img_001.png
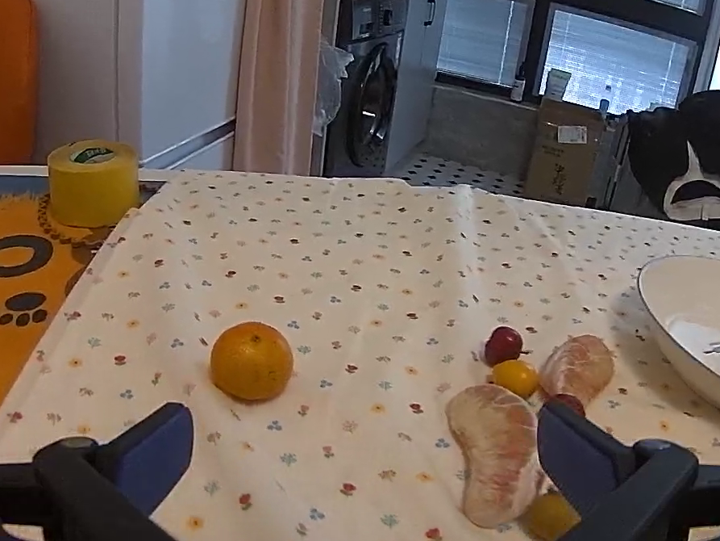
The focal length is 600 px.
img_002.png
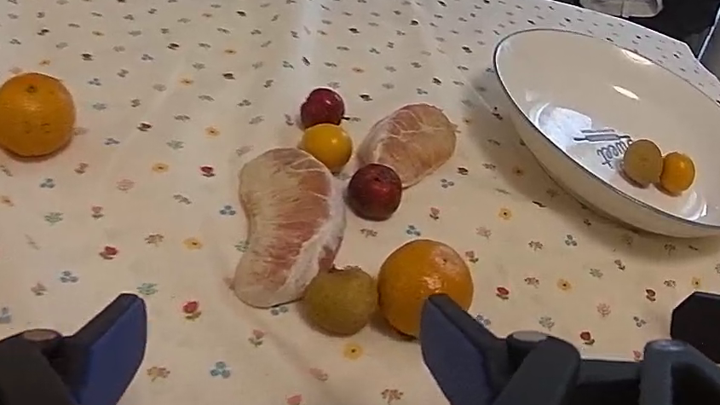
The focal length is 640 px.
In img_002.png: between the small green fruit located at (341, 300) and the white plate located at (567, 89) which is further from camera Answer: Probably the white plate.
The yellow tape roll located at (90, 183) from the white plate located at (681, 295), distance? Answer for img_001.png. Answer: Straight line: 19.0 inches.
